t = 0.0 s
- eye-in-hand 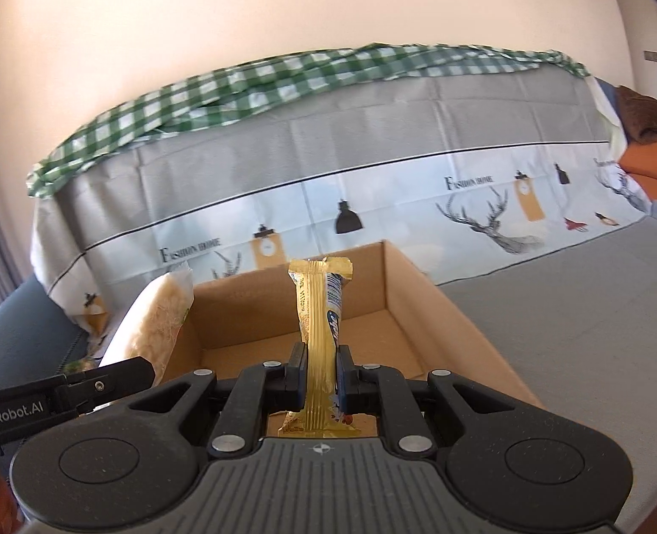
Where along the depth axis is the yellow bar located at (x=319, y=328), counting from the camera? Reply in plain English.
The camera sees the yellow bar located at (x=319, y=328) at a depth of 14.3 centimeters.

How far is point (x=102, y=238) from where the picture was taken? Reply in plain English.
The z-distance from the camera to point (x=102, y=238) is 53.5 centimeters.

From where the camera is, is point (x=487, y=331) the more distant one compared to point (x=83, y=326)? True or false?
false

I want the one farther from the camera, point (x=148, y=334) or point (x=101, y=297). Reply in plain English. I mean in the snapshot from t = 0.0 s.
In terms of distance to the camera, between point (x=148, y=334) and point (x=101, y=297) the larger belongs to point (x=101, y=297).

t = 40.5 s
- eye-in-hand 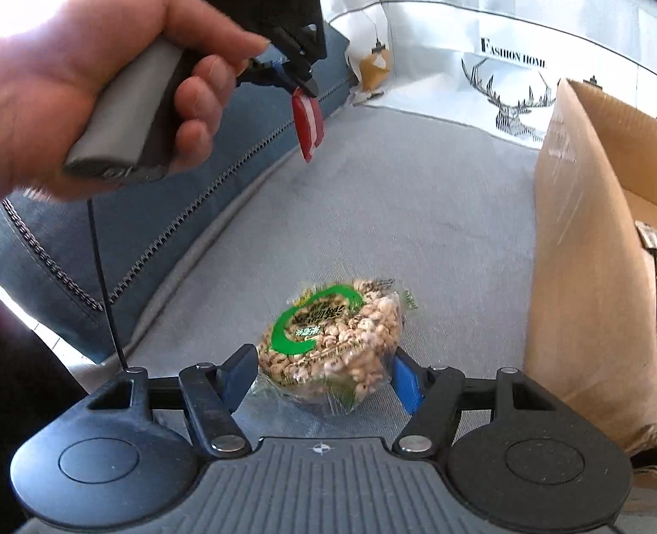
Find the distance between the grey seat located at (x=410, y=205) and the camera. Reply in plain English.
In camera coordinates, the grey seat located at (x=410, y=205) has a depth of 28.9 centimeters.

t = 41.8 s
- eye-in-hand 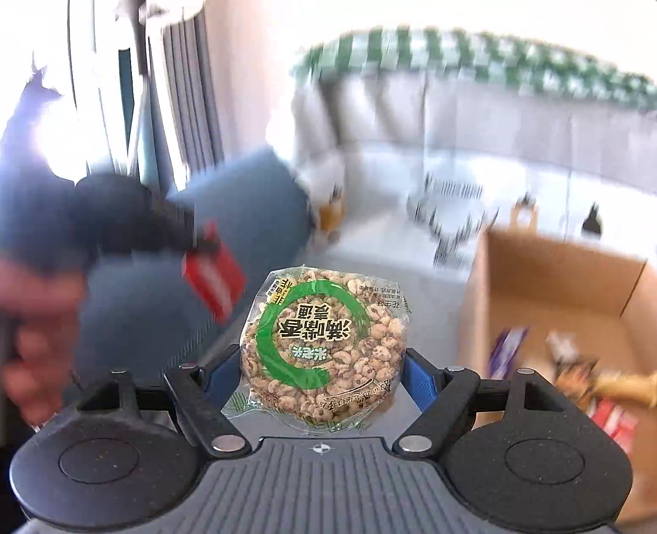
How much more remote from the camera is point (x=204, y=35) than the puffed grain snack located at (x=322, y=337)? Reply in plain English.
Point (x=204, y=35) sits deeper in the scene than the puffed grain snack located at (x=322, y=337), by 65.9 centimeters.

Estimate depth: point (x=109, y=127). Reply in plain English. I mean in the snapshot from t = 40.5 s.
The distance between the lens and point (x=109, y=127) is 9.1 centimeters.

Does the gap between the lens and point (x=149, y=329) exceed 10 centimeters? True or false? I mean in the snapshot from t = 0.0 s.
true

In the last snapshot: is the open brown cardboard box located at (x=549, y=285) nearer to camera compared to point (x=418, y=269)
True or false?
true

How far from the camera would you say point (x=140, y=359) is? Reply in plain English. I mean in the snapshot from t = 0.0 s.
The distance between the lens and point (x=140, y=359) is 13.7 centimeters.

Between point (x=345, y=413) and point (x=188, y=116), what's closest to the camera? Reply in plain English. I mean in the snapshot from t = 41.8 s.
Between point (x=188, y=116) and point (x=345, y=413), the nearer to the camera turns out to be point (x=345, y=413).

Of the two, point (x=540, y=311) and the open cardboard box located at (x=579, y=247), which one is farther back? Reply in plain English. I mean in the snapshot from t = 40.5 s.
Of point (x=540, y=311) and the open cardboard box located at (x=579, y=247), the one sitting further away is point (x=540, y=311).

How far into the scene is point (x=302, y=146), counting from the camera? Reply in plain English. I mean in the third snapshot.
From where the picture was taken, point (x=302, y=146) is about 57.2 centimeters away.

